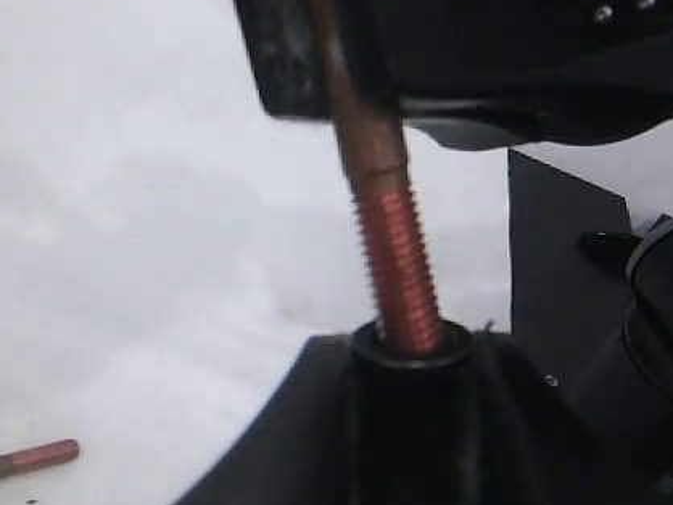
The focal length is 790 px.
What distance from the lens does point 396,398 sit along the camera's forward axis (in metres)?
0.102

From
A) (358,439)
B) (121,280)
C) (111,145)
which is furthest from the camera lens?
(111,145)

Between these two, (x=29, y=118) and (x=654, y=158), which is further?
(x=654, y=158)

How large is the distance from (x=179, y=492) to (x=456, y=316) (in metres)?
0.212

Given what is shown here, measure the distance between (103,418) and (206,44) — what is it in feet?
1.151

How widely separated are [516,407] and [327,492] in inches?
0.90

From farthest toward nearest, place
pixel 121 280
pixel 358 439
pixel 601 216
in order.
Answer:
pixel 601 216 > pixel 121 280 > pixel 358 439

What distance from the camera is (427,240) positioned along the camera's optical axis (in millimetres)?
552

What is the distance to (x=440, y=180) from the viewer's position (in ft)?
2.002

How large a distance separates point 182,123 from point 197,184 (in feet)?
0.204

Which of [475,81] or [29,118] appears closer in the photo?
[475,81]

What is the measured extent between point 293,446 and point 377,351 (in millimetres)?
22

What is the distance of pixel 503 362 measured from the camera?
0.104 meters

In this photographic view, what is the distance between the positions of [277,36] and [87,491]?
0.923ft

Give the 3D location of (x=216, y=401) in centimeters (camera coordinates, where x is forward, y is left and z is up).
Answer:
(40.2, 5.7, -7.1)

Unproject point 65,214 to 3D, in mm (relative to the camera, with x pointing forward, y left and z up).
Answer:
(454, 149, 22)

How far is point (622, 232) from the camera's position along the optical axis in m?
0.658

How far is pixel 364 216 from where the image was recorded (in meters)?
0.108

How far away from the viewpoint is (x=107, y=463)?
36.2cm

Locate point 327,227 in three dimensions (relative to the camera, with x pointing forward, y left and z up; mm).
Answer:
(524, 6, 16)

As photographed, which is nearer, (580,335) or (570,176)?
(580,335)

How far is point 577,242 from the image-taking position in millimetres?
620

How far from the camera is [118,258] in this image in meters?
0.444
